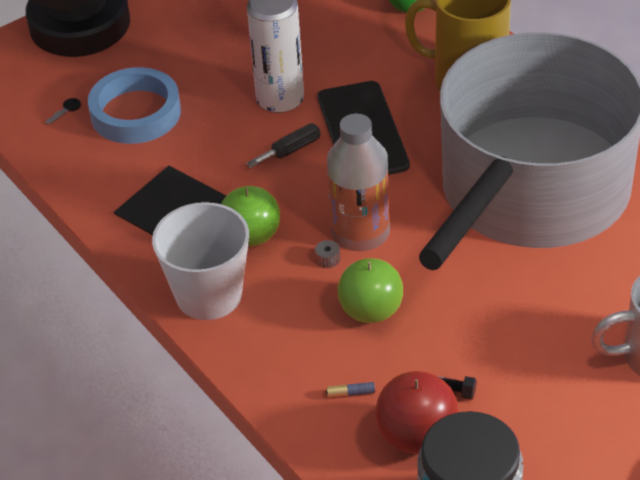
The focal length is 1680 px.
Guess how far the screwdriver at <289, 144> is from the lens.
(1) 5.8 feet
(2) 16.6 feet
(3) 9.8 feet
1
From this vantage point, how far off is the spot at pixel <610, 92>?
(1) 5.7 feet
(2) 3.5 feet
1
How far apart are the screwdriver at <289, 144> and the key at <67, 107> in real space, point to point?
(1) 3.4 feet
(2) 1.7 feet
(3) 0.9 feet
3
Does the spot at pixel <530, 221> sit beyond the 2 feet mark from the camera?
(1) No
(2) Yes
2
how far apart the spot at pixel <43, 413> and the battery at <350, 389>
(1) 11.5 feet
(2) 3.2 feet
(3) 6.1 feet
2
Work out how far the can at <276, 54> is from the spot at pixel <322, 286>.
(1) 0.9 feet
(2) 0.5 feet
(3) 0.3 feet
1
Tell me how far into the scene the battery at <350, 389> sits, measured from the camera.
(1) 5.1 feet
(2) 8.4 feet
1
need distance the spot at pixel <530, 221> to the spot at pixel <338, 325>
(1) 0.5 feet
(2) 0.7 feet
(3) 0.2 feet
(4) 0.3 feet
2
